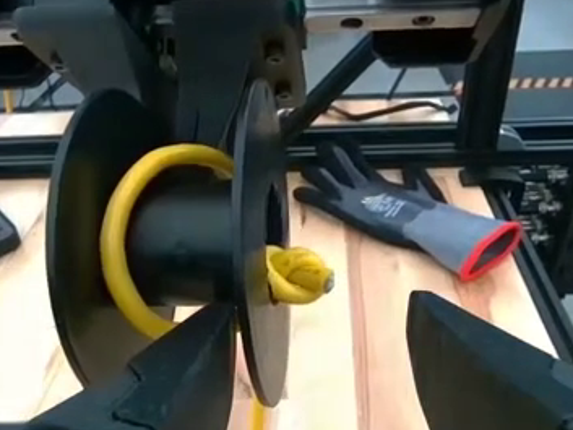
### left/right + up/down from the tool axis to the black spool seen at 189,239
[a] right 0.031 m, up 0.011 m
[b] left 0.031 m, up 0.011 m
b

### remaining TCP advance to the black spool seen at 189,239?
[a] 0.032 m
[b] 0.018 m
b

